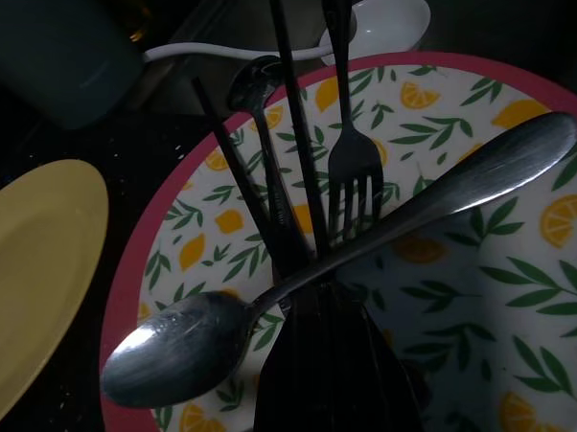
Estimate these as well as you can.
1. distance from the spoon at [313, 271] to the fork at [353, 164]?
[1] 3.3 cm [2] 6.5 cm
2
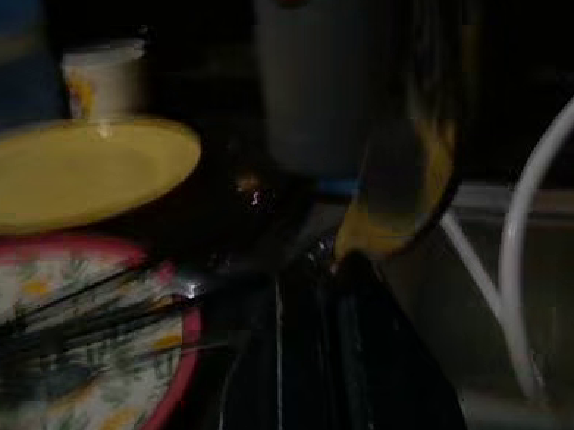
2. distance from the spot at [52, 308] to the spot at [122, 350]?
[1] 5.7 cm [2] 2.7 cm [3] 1.3 cm [4] 12.1 cm
1
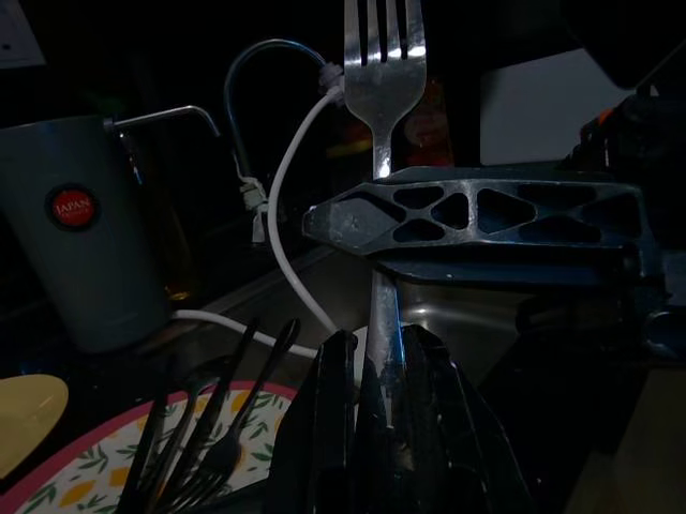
3. distance from the spot at [174, 330] to the fork at [384, 65]?
[1] 44.2 cm [2] 67.9 cm
1
